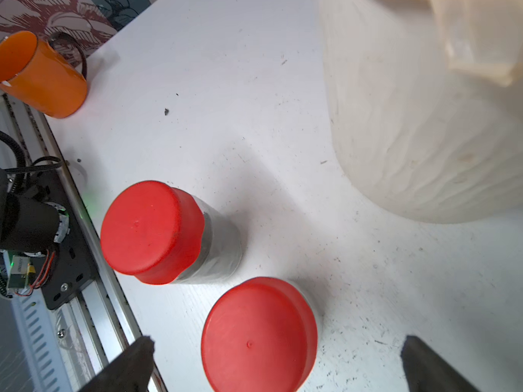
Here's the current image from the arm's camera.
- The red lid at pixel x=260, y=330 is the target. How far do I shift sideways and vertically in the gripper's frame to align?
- 1.0cm left and 4.1cm down
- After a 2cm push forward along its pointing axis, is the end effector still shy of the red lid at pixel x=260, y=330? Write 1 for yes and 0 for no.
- 1
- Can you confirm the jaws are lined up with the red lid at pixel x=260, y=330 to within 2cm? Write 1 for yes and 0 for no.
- 0
